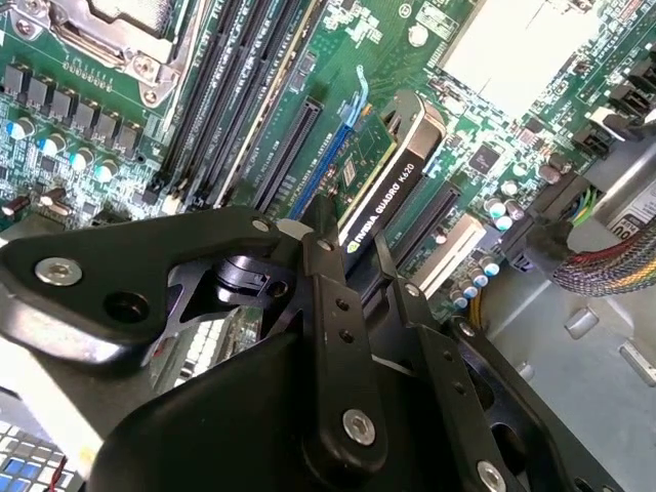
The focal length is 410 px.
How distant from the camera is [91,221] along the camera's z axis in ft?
0.717

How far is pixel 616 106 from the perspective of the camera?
18.6 centimetres

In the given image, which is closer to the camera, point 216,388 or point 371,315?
point 216,388

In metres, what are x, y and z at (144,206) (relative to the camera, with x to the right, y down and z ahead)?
(-0.097, -0.021, 0.214)

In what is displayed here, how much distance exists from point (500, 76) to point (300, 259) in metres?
0.134

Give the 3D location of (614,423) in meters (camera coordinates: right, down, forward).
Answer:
(0.106, 0.066, 0.148)

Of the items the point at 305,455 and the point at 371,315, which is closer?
the point at 305,455

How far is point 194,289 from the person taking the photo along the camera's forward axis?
0.316ft

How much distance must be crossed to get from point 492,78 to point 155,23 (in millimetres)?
148

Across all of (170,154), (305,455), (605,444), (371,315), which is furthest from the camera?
(170,154)

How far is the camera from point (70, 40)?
172 mm

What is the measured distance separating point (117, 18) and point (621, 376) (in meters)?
0.249

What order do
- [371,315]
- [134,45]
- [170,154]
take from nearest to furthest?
[371,315], [134,45], [170,154]

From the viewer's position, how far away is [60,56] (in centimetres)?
17.8

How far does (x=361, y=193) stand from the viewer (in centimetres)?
13.0

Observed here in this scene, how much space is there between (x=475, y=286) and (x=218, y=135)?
0.160 meters

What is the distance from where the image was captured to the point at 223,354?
219 mm

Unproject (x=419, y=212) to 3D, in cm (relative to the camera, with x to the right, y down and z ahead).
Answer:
(4.9, -1.7, 21.5)

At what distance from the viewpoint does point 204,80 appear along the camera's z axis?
0.181 metres

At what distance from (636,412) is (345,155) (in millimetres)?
141

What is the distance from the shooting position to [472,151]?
0.199 meters

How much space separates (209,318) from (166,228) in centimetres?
2.8

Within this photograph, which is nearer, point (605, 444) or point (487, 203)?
point (605, 444)
